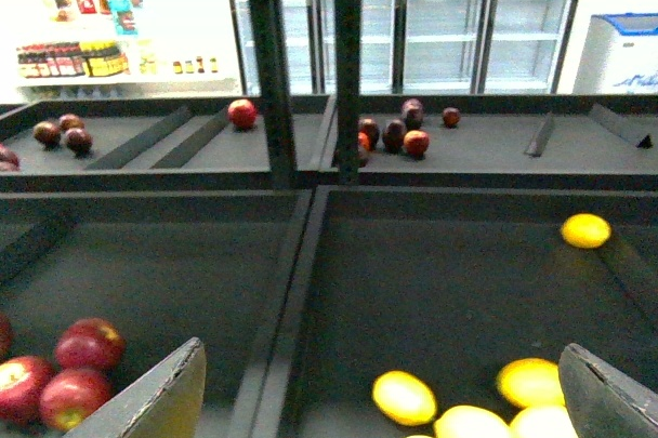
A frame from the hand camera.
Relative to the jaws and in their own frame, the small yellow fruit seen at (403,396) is 0.06 m to the right, 0.33 m down and 0.29 m forward.
